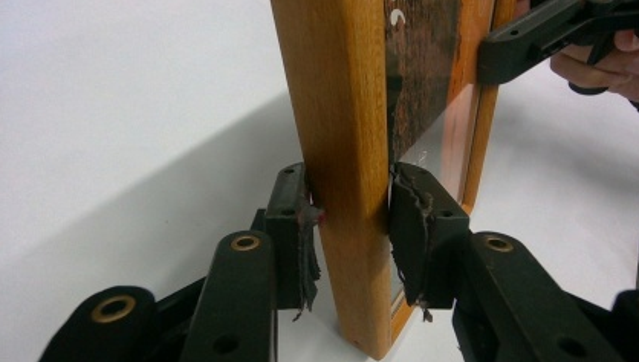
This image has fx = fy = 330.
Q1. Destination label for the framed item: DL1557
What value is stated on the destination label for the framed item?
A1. DL1557

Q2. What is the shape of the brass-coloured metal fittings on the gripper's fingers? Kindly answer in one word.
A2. Round

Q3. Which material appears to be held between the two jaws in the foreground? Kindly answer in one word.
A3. Wood

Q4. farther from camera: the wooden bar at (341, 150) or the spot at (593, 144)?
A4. spot at (593, 144)

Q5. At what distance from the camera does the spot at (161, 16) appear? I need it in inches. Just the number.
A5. 10.8

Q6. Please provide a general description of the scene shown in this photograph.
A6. A dark gripper with worn, torn pads on its jaws is closed around the edge of a wooden-framed object, which stands above a plain white surface. At the upper right, a hand and another dark gripping tool are visible near the far side of the frame. A soft shadow falls across the white surface on the left.

